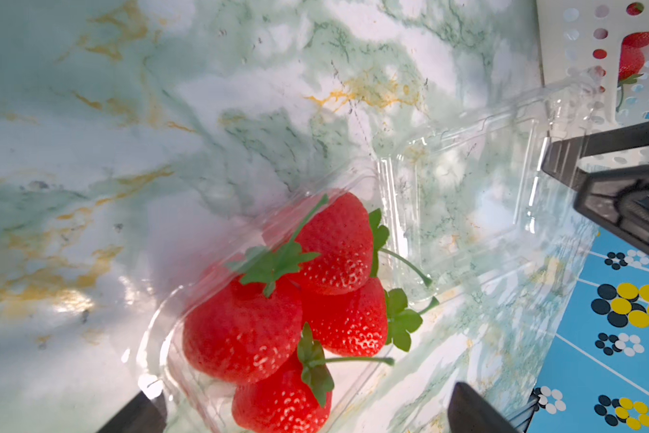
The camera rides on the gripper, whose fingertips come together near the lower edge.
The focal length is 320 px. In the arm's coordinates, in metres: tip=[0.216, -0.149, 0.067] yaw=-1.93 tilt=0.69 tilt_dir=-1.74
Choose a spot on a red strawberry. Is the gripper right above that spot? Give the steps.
Red strawberry: pixel (335, 235)
Spot straight below the gripper: (262, 358)
Gap right in the picture: about 0.037 m
Gap up in the picture: about 0.032 m
Picture right, in the arm's axes = (cos(yaw), sin(yaw)) = (cos(-1.93), sin(-1.93)) = (-0.352, -0.936)
Picture up, in the arm's axes = (-sin(yaw), cos(yaw)) = (0.936, -0.352)
Move = gap right * picture right + gap up * picture up = 0.037 * (-0.352, -0.936) + 0.032 * (0.936, -0.352) = (0.017, -0.046) m
Target = tip + move = (0.216, -0.149) + (0.017, -0.046) = (0.233, -0.195) m
Distance to move = sqrt(0.017^2 + (-0.046)^2) = 0.049 m
Lined up (within 0.02 m)? 0.049 >= 0.02, so no
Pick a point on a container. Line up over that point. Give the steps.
Container: pixel (470, 233)
Spot straight below the gripper: (262, 358)
Gap right in the picture: about 0.213 m
Gap up in the picture: about -0.021 m (as if seen from straight overhead; perspective puts the point's pixel above the landing spot)
Picture right, in the arm's axes = (cos(yaw), sin(yaw)) = (cos(-1.93), sin(-1.93)) = (-0.352, -0.936)
Picture up, in the arm's axes = (-sin(yaw), cos(yaw)) = (0.936, -0.352)
Move = gap right * picture right + gap up * picture up = 0.213 * (-0.352, -0.936) + (-0.021) * (0.936, -0.352) = (-0.095, -0.192) m
Target = tip + move = (0.216, -0.149) + (-0.095, -0.192) = (0.121, -0.341) m
Distance to move = sqrt((-0.095)^2 + (-0.192)^2) = 0.214 m
Lined up to begin with (within 0.02 m)? 0.214 >= 0.02, so no
